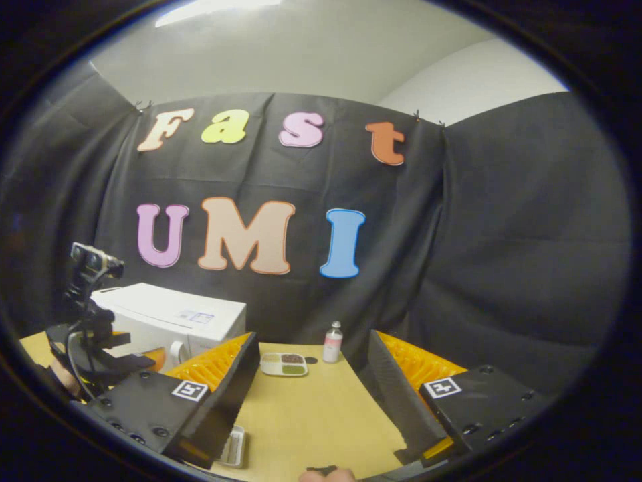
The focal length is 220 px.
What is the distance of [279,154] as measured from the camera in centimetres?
84.3

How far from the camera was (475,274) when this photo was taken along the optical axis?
634 mm

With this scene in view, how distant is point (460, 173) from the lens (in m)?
0.772

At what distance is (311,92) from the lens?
1818 mm

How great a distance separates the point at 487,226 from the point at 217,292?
1084 millimetres

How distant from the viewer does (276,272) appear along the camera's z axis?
81.6cm

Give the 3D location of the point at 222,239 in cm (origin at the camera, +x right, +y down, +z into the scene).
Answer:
(-38.7, -0.9, 78.3)

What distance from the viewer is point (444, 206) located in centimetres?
85.6

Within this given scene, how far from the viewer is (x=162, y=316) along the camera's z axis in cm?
39.3

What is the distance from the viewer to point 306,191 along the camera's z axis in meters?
0.847

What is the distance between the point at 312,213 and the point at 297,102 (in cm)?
67.8

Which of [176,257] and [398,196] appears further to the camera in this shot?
[398,196]

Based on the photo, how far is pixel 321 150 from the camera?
871 mm

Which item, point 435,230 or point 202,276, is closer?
point 202,276

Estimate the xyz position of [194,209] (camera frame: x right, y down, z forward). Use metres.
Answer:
(-0.514, -0.151, 0.764)

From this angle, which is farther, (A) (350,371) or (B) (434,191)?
(B) (434,191)

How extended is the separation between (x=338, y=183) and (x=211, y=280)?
2.259 ft

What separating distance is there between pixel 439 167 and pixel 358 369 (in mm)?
1208

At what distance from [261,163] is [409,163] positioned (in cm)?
67.5

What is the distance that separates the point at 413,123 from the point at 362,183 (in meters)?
0.545

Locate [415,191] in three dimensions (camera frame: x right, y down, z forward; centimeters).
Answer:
(43.0, -25.4, 88.7)

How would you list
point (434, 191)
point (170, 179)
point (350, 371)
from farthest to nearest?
point (434, 191) → point (170, 179) → point (350, 371)

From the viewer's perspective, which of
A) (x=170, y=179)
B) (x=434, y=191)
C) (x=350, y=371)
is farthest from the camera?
(x=434, y=191)
